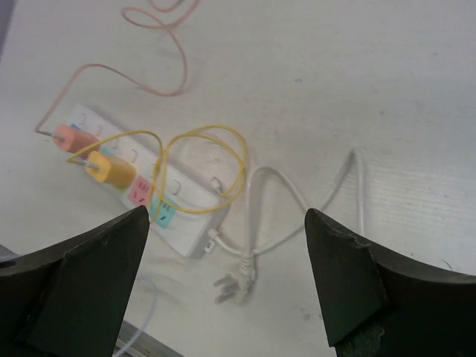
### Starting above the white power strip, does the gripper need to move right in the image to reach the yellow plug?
No.

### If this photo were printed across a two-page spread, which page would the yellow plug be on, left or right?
Left.

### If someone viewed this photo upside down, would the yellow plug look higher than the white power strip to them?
No.

